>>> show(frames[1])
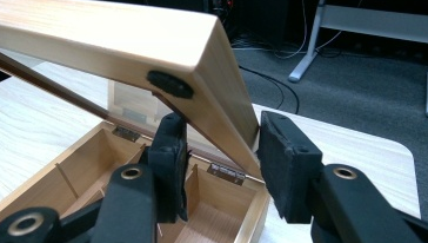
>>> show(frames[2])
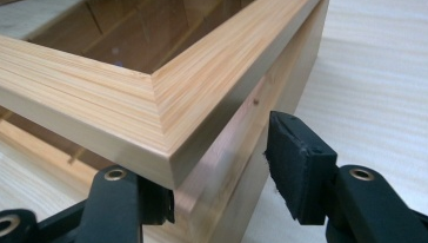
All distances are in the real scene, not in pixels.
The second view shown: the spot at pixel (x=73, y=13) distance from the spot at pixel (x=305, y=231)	27.1 centimeters.
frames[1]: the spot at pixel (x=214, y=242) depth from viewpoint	28.3 centimeters.
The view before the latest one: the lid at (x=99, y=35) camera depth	5.6 centimeters.
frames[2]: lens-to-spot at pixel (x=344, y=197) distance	6.6 centimeters.
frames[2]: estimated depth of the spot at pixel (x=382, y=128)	20.6 centimeters.
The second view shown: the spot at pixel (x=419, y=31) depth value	27.6 centimeters.
